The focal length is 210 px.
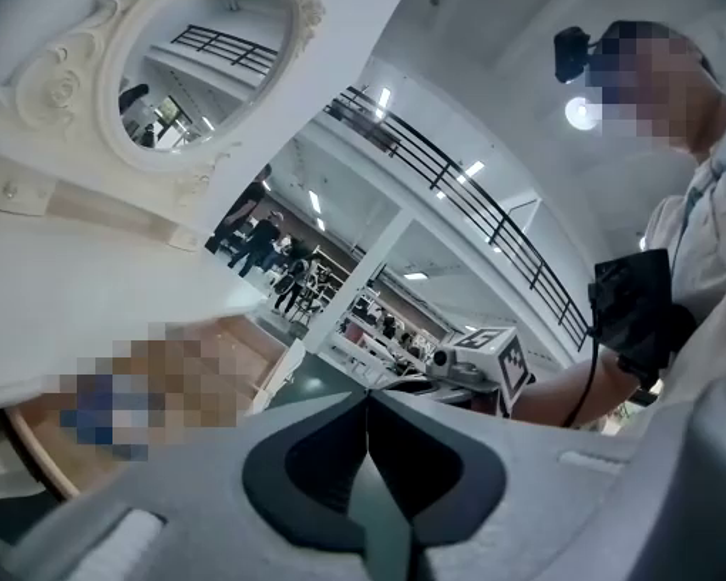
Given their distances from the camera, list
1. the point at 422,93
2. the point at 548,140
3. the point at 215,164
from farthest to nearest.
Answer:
the point at 422,93 > the point at 548,140 > the point at 215,164

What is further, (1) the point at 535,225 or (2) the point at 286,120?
(1) the point at 535,225

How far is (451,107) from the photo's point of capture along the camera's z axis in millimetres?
2834

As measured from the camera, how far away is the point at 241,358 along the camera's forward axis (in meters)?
0.59

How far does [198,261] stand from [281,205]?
566.2cm

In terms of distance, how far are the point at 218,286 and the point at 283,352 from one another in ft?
0.97

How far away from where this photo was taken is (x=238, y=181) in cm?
81.9

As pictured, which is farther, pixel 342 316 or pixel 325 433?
pixel 342 316

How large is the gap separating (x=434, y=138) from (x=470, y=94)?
1.05 meters

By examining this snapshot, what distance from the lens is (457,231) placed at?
2817 mm

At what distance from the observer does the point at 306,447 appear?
0.06m

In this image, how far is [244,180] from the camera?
2.820 ft

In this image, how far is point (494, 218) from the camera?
3021 mm

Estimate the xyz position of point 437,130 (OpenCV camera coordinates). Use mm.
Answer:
(1366, -2986, 3302)

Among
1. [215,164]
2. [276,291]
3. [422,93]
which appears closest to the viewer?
[215,164]

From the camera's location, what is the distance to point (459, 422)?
69 mm

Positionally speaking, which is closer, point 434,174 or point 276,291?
point 434,174

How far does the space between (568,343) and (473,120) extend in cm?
449.0

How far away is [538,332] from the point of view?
10.067ft

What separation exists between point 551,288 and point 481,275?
172.9 cm

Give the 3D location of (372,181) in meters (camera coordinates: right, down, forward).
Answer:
(0.119, -1.509, 2.777)

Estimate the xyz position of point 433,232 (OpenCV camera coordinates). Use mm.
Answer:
(979, -807, 2847)
